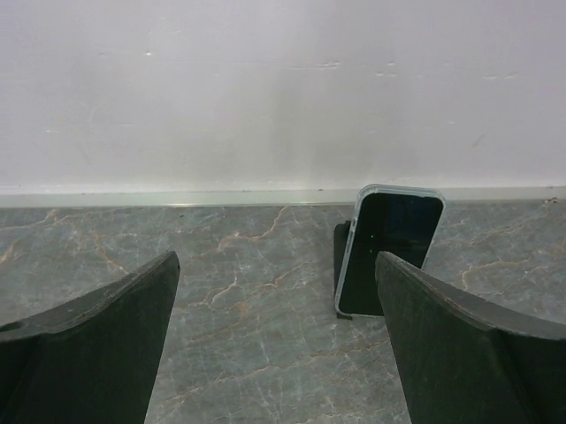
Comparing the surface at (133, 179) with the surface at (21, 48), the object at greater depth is the surface at (133, 179).
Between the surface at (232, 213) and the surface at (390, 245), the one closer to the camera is the surface at (390, 245).
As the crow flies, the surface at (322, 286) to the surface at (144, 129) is 27.5 cm.
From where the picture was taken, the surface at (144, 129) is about 39.6 cm away.
